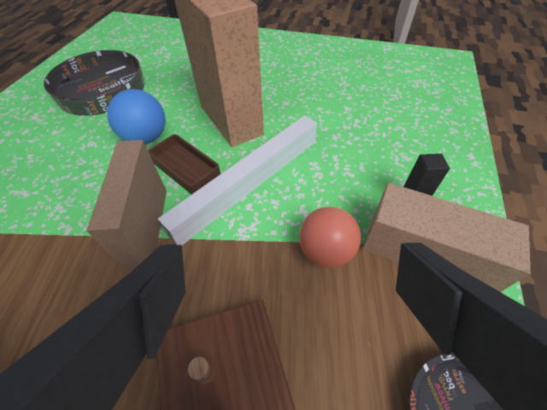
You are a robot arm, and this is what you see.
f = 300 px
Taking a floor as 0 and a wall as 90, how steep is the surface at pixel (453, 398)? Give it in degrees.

0°

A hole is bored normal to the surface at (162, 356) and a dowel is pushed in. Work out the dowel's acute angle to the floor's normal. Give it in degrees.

0°

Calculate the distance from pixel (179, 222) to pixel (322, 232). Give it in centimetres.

10 centimetres

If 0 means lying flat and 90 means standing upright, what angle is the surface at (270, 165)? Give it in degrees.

90°

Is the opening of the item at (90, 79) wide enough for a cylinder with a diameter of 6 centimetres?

Yes

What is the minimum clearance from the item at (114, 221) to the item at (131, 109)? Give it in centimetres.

5 centimetres

